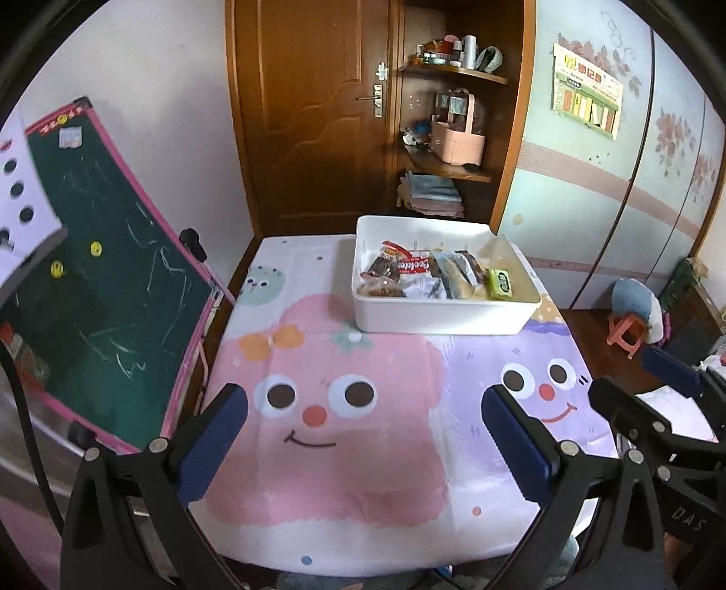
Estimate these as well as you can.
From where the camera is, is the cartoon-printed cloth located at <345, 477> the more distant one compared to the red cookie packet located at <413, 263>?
no
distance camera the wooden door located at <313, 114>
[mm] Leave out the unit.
1231
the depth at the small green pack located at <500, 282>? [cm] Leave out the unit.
44.0
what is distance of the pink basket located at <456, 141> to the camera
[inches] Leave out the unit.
36.4
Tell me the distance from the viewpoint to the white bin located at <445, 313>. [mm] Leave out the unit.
410
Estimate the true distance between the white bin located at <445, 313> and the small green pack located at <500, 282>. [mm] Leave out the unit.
130
